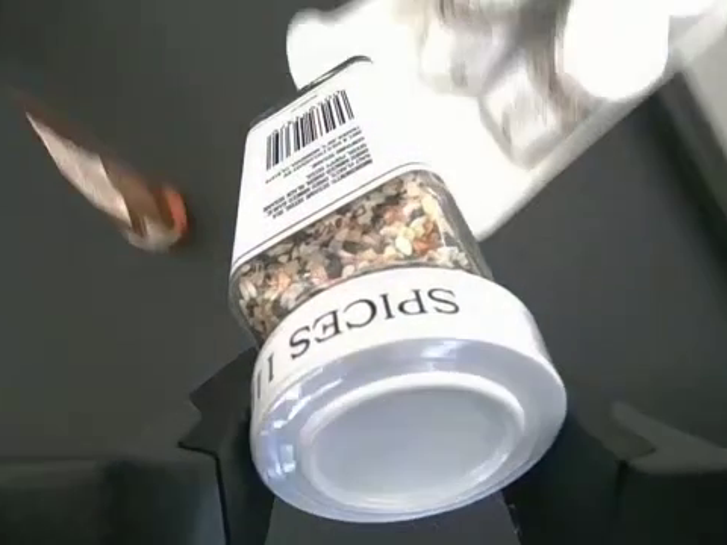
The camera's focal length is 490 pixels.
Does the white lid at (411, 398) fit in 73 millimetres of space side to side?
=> Yes
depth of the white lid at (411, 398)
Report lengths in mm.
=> 66 millimetres
